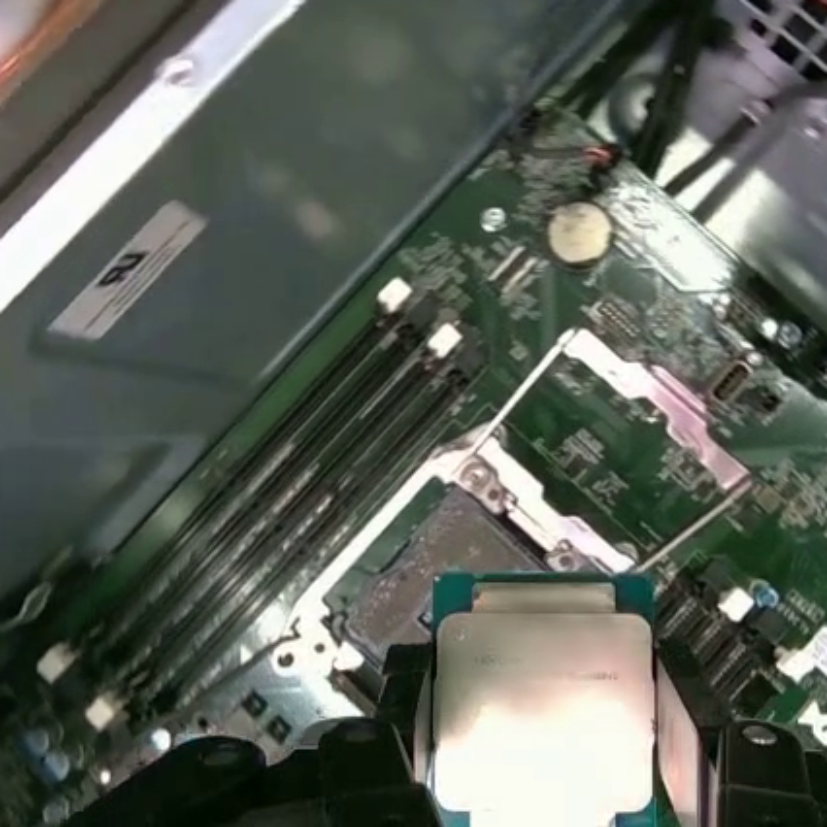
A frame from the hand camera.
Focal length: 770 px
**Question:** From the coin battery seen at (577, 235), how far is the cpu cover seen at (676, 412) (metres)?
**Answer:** Around 0.064 metres

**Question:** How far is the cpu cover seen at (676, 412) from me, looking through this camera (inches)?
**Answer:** Around 9.6 inches

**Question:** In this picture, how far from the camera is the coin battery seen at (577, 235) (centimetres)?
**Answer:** Around 24.2 centimetres

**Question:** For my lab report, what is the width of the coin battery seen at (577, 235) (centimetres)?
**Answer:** Around 2.1 centimetres

